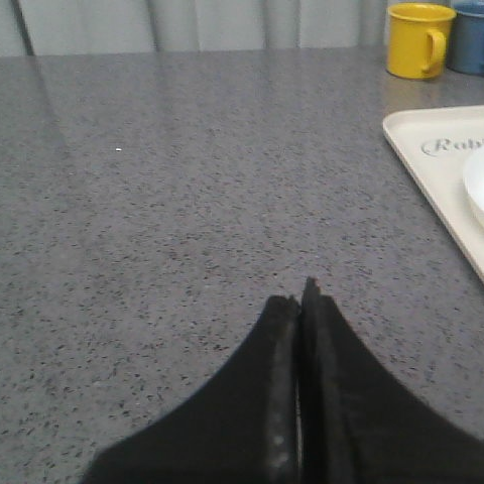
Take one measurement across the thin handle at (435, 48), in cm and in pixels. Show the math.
Actual span ≈ 4.1 cm
Opposite edges: (433, 68), (437, 31)
Span in the image = √((437 − 433)² + (68 − 31)²) = 37 px
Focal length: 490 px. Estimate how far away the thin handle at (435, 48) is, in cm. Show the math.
Distance = focal length × actual span ÷ span in the image = 490 × 4.1 ÷ 37 = 54.3 cm
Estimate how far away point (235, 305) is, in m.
0.275
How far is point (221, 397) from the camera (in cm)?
7.4
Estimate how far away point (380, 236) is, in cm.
32.8
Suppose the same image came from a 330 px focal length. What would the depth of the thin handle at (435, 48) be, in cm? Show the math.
Distance = focal length × actual span ÷ span in the image = 330 × 4.1 ÷ 37 = 36.6 cm
